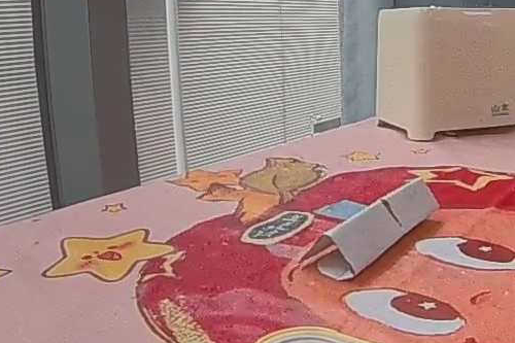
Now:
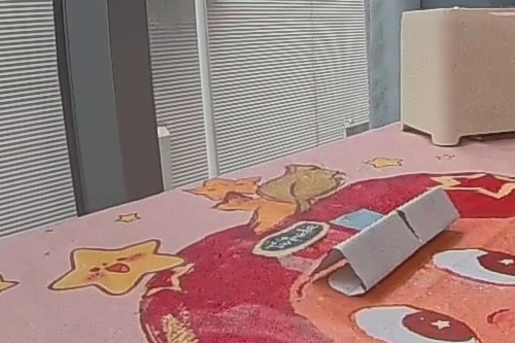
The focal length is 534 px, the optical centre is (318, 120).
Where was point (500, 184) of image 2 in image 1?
[475, 178]
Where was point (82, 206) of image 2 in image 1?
[59, 198]
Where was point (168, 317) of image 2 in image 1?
[164, 301]
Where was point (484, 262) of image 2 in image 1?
[464, 249]
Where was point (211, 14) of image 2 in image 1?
[181, 9]
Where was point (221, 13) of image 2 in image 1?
[191, 8]
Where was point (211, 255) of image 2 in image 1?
[201, 243]
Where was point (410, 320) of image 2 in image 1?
[398, 302]
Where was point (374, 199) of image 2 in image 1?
[355, 190]
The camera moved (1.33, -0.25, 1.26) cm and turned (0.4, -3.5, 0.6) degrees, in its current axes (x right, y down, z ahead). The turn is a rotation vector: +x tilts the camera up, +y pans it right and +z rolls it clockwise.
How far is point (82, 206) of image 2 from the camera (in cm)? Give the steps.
Same point in image 1: (59, 198)
Lens distortion: too large to triangulate
Depth by eye: about 84.2 cm
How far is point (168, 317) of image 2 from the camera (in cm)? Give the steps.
Same point in image 1: (164, 301)
Lens distortion: too large to triangulate
Depth by eye: about 25.4 cm
